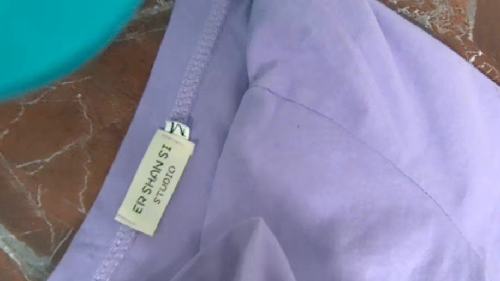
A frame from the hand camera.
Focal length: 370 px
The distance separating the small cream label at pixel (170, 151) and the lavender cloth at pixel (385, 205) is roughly 10.1cm.
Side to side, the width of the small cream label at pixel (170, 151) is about 1.7cm.
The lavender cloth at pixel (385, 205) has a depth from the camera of 17.8cm.
